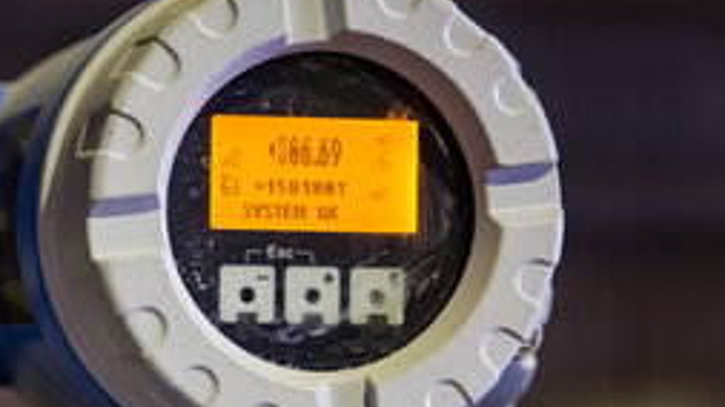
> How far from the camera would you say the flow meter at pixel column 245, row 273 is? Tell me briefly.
Its depth is about 0.729 m.
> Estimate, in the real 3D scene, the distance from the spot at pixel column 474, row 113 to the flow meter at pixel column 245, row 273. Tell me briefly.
0.080 m or so.
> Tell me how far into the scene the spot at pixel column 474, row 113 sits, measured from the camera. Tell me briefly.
Somewhere near 0.736 m.
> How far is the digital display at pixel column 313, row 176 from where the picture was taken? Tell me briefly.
About 0.743 m.
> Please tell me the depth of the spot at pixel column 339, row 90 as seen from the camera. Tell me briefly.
Around 0.745 m.
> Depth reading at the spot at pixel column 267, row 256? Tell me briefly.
It's 0.734 m away.
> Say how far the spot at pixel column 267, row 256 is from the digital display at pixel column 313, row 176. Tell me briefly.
The distance is about 0.029 m.
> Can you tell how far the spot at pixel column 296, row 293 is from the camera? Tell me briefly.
Roughly 0.732 m.
